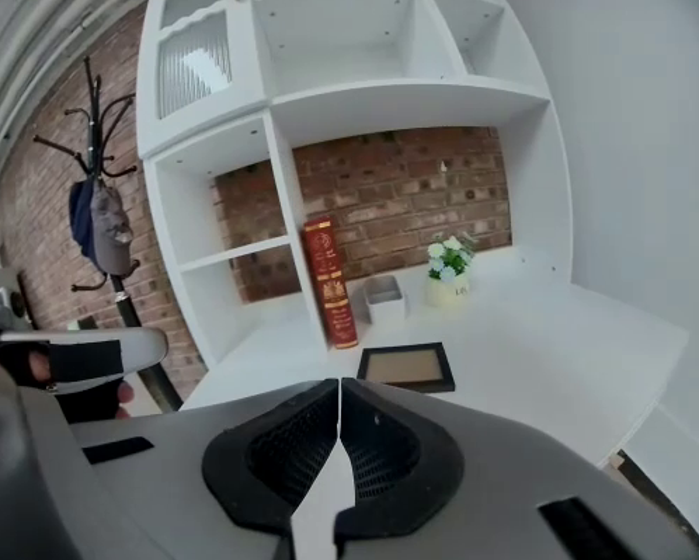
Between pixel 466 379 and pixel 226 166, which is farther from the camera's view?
pixel 226 166

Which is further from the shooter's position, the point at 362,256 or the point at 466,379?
the point at 362,256

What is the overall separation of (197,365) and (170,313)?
25.6 cm

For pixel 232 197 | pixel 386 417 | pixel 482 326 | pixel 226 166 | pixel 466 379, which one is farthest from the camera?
pixel 232 197

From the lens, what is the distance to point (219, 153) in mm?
393

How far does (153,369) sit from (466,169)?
124.5 centimetres

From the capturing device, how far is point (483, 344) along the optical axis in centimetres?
34.9

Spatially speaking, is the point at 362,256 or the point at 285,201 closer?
the point at 285,201

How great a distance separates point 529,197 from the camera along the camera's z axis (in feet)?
1.715

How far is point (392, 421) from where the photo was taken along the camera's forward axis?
65 mm

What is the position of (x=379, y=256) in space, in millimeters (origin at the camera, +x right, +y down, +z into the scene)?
(101, -80, 700)

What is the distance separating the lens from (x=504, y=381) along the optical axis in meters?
0.261

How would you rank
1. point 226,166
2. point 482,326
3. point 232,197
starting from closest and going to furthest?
1. point 482,326
2. point 226,166
3. point 232,197

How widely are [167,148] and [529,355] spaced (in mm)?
774

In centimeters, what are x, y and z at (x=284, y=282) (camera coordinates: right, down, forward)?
(-22.3, 1.0, 70.0)

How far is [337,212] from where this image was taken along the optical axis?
2.147 ft

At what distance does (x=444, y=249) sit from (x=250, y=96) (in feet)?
1.617

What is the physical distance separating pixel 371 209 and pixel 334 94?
1.231ft

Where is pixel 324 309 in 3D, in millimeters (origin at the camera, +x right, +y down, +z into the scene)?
(-49, 59, 418)

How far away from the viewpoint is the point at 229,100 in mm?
278

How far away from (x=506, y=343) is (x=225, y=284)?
0.677 metres

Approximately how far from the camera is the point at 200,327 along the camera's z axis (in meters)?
0.398

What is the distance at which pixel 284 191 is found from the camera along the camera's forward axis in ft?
1.139
